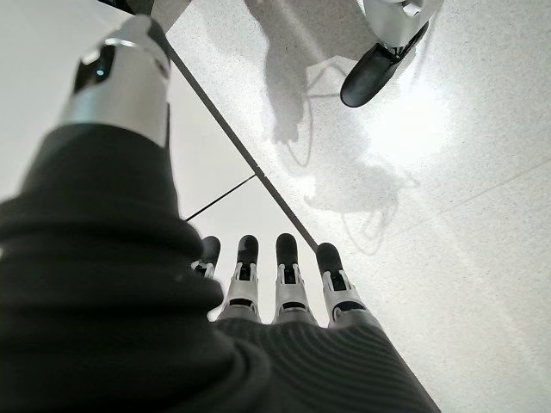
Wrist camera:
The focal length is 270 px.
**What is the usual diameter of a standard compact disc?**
12 centimetres

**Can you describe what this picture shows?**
A black and silver robot hand reaches over a pale surface with dark lines, with shadows and a bright reflection on its speckled part.

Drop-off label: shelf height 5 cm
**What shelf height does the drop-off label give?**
The label gives a shelf height of 5 cm.

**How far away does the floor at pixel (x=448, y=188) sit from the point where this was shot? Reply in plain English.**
The camera is 54.1 cm from the floor at pixel (x=448, y=188).

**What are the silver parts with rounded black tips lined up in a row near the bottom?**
Robot fingers

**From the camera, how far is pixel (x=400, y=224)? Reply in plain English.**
Roughly 58.1 cm.

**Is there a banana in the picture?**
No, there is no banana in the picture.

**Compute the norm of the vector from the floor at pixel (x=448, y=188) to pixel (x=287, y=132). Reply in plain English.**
The distance is about 33.4 cm.

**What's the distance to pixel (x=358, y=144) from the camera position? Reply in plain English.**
56.6 cm, roughly.

